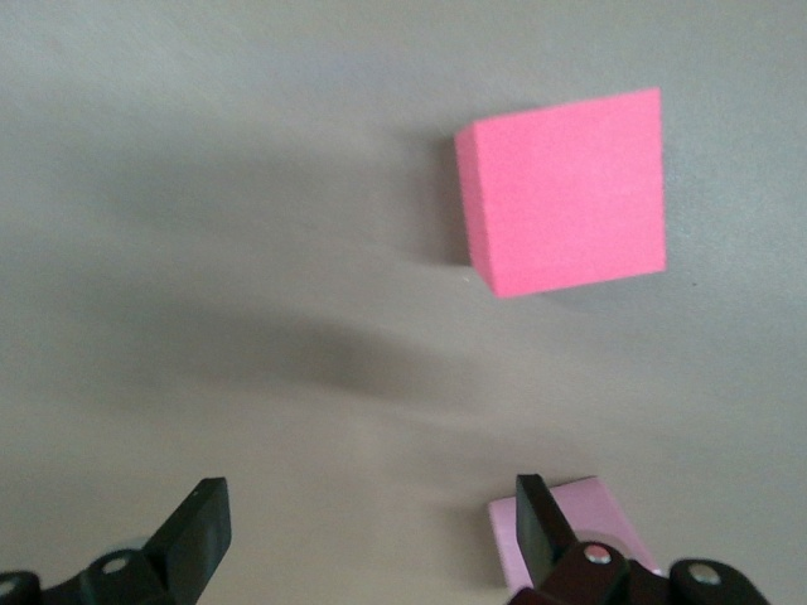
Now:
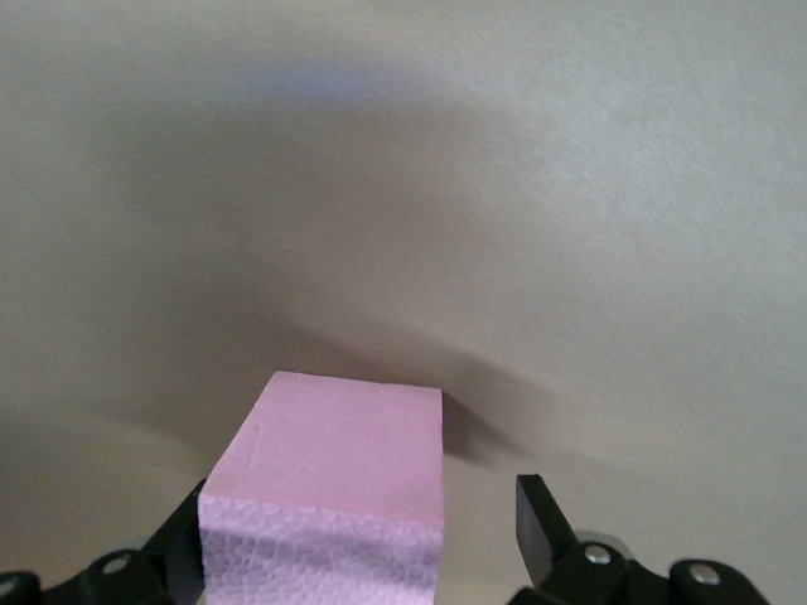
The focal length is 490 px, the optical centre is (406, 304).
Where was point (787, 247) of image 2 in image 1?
out of view
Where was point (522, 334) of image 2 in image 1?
[680, 477]
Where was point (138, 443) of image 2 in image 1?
[421, 583]
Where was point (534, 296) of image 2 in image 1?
[685, 455]
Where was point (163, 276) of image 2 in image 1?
[447, 475]
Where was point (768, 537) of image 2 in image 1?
out of view
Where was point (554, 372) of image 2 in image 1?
[701, 497]
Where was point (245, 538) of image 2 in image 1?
out of view
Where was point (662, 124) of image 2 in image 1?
[751, 352]
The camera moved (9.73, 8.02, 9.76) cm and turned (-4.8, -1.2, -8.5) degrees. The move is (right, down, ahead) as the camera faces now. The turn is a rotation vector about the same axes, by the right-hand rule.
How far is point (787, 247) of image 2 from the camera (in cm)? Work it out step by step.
In image 1: out of view, so can't triangulate
Depth ≈ 14.6 cm
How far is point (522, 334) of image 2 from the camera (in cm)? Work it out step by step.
In image 1: (680, 477)
Lens distortion: small
Corrected for the turn = (680, 477) rotated by (4.8, 1.2, 8.5) degrees = (660, 472)
Disparity in x = 660 - 522 = 138 px
Pixels from centre = 660 - 406 = 254 px
Depth = (focal length × move right - pixels from centre × move ahead) / disparity = (490 × 9.73 - 254 × 9.76) / 138 = (4767.7 - 2479.04) / 138 = 2288.66 / 138 = 16.6 cm
